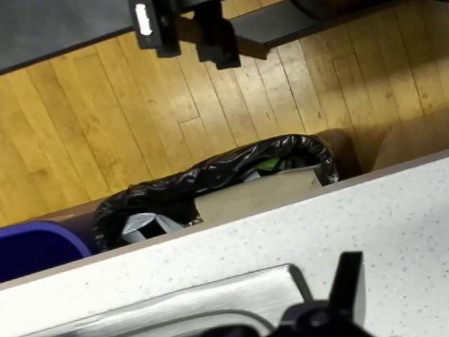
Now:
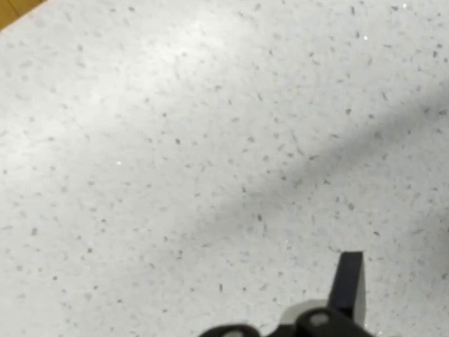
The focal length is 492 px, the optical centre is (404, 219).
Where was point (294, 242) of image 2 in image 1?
out of view
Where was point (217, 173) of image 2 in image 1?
out of view
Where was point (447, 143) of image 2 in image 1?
out of view
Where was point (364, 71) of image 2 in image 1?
out of view
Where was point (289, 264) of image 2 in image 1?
out of view
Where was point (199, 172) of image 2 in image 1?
out of view
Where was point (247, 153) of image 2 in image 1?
out of view
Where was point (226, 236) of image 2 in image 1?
out of view
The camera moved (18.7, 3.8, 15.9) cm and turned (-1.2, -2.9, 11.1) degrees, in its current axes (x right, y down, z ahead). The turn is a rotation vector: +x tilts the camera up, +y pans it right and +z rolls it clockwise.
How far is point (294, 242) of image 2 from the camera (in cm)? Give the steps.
Same point in image 1: out of view, so can't triangulate
Depth by eye ≈ 22.7 cm
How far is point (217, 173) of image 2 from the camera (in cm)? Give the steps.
Same point in image 1: out of view, so can't triangulate
Depth by eye ≈ 21.8 cm
